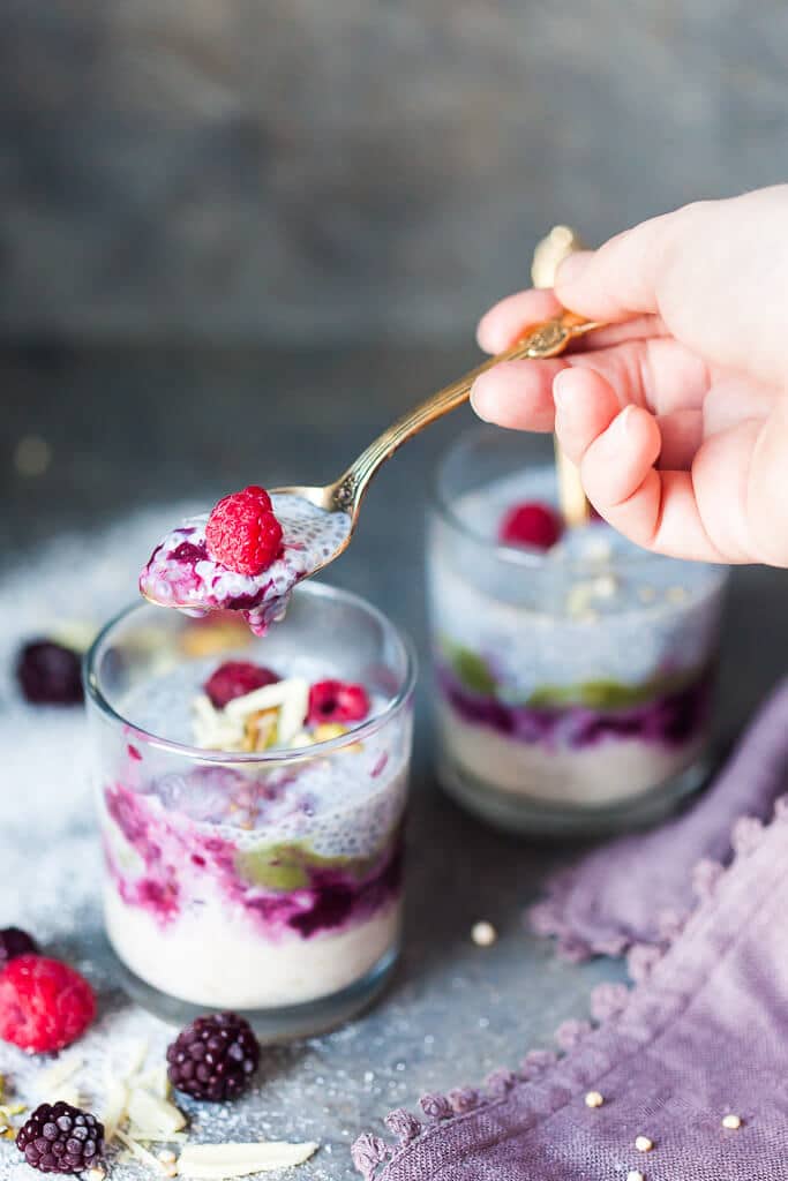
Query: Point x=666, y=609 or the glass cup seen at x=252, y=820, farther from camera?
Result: My answer is point x=666, y=609.
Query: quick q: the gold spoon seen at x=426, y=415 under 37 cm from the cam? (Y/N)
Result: N
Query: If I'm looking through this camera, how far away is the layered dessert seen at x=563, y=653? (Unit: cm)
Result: Approximately 63.5 cm.
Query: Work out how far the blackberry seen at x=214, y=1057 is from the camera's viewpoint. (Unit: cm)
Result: The depth is 54.8 cm.
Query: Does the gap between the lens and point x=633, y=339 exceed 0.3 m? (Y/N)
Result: Y
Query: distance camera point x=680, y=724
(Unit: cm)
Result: About 65.8 cm from the camera.
